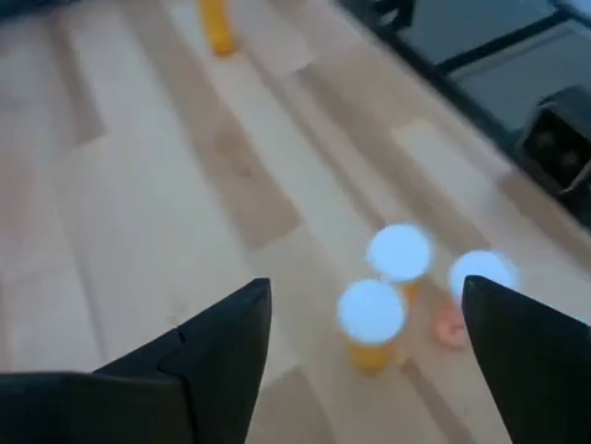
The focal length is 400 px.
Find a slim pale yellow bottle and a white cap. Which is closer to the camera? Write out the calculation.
Slim pale yellow bottle: pixel (221, 37), depth ≈ 33.3 cm
White cap: pixel (371, 304), depth ≈ 15.6 cm
Comparison: 15.6 < 33.3
Closer: white cap
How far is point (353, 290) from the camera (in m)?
0.160
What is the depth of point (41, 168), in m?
0.288
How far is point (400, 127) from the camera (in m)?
0.290
